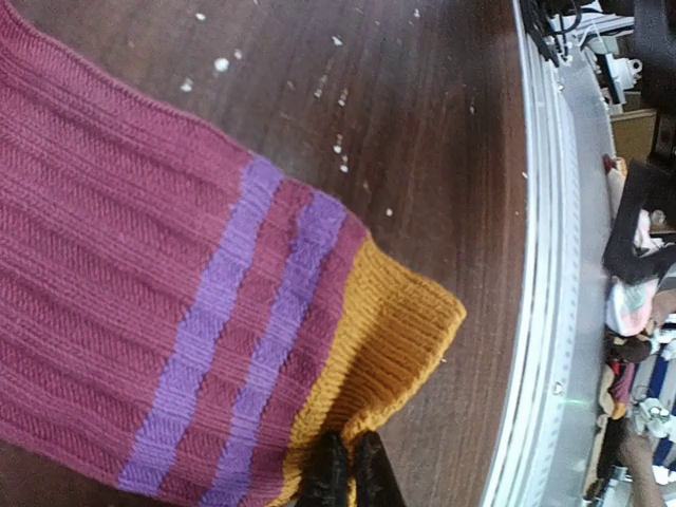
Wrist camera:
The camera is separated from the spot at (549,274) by 226 mm.
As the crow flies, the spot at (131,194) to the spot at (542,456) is 307 mm.
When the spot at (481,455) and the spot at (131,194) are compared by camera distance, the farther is the spot at (481,455).
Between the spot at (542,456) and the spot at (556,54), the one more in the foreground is the spot at (542,456).
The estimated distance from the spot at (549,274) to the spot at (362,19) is 205 mm.
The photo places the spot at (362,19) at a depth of 112 mm.
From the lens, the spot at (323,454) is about 79 mm away.
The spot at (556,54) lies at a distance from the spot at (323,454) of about 402 mm.
